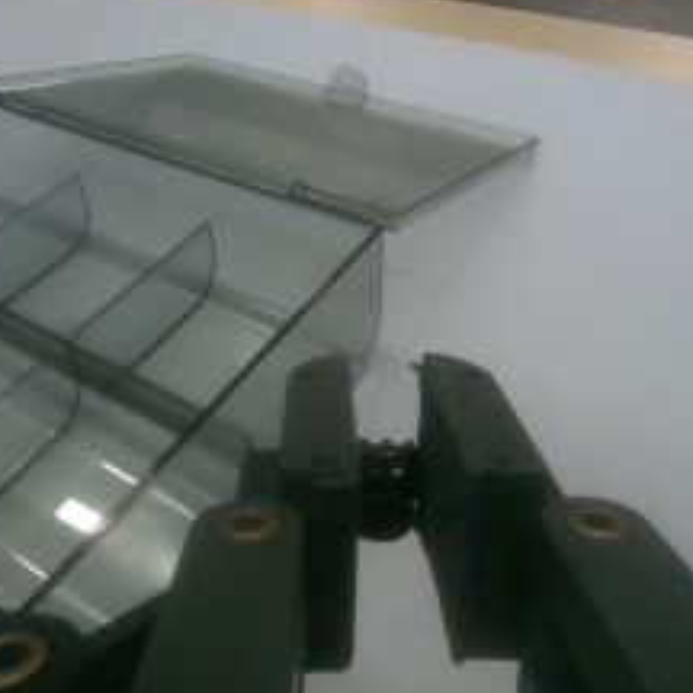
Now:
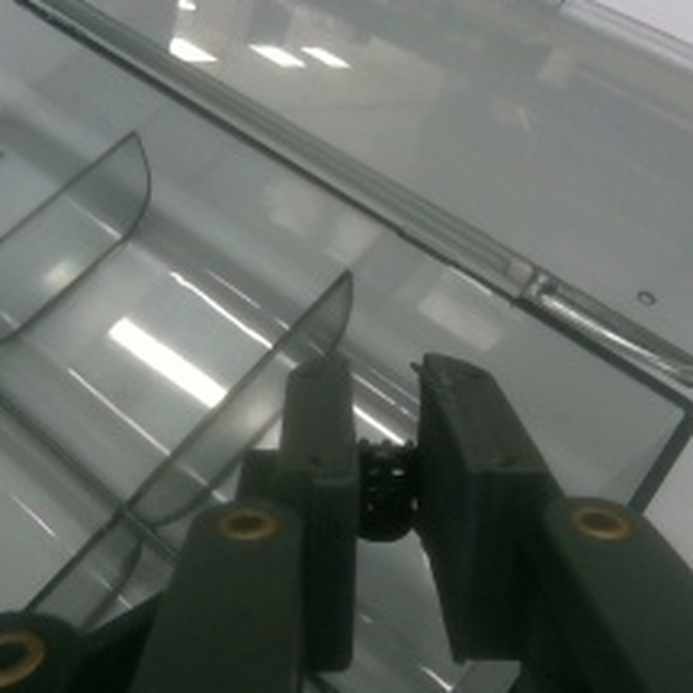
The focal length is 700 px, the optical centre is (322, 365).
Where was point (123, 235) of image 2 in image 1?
[71, 248]
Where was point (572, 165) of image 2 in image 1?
[368, 188]
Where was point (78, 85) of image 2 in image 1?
[40, 156]
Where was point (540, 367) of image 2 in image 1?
[346, 288]
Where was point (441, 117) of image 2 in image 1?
[283, 172]
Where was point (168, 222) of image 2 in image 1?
[102, 241]
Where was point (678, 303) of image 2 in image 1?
[436, 249]
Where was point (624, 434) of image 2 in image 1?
[401, 317]
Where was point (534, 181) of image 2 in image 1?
[343, 198]
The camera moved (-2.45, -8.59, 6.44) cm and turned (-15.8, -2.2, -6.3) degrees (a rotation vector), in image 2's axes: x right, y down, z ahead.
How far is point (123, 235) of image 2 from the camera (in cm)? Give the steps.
Match in image 1: (71, 248)
Lens distortion: small
Without the rotation = (71, 248) rotated by (15.8, 2.2, 6.3) degrees = (105, 9)
Parallax in y = 9 - 235 = -226 px
Pixels from centre = 9 - 365 = -356 px
Depth = (focal length * move down - pixels from centre * move ahead) / parallax = (700 * (-8.59) - (-356) * 6.44) / (-226) = (-6013 - (-2292.64)) / (-226) = -3720.36 / (-226) = 16.5 cm
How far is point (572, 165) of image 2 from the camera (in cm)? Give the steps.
Match in image 1: (368, 188)
Lens distortion: small
Without the rotation = (368, 188) rotated by (15.8, 2.2, 6.3) degrees = (435, -31)
Parallax in y = -31 - 165 = -196 px
Pixels from centre = -31 - 365 = -396 px
Depth = (focal length * move down - pixels from centre * move ahead) / parallax = (700 * (-8.59) - (-396) * 6.44) / (-196) = (-6013 - (-2550.24)) / (-196) = -3462.76 / (-196) = 17.7 cm
